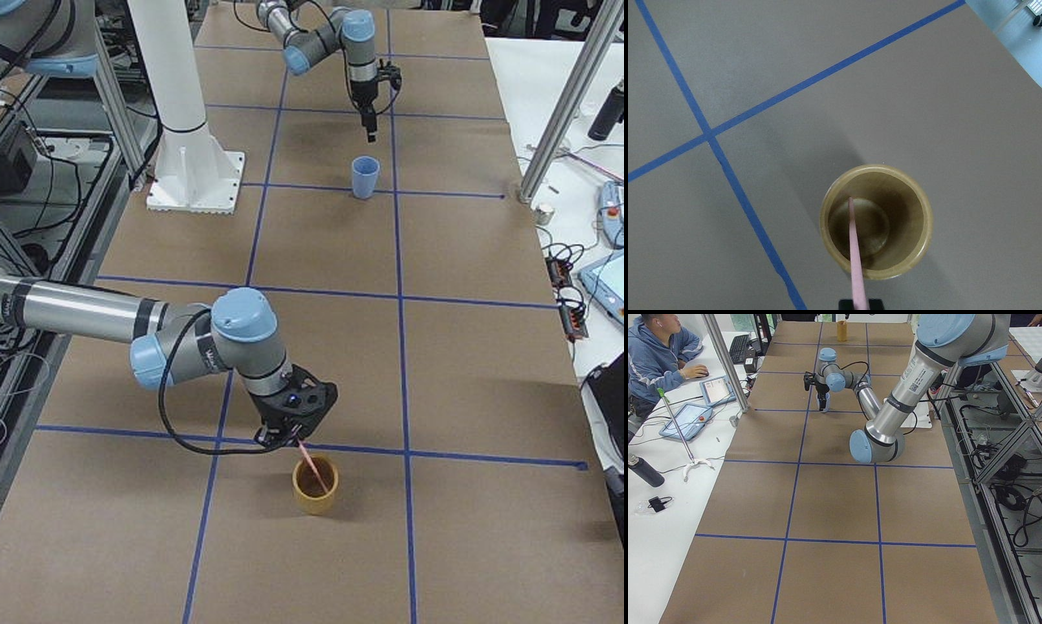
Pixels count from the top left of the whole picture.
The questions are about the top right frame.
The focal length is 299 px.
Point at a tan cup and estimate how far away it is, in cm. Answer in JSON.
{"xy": [922, 222], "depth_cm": 22.2}
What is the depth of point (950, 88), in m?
0.389
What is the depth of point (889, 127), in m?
0.373
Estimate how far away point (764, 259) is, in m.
0.327
